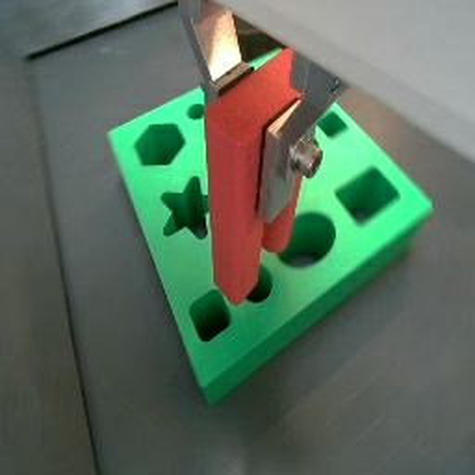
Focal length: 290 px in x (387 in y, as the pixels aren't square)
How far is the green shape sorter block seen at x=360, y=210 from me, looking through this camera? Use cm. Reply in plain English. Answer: The depth of the green shape sorter block seen at x=360, y=210 is 31.1 centimeters.
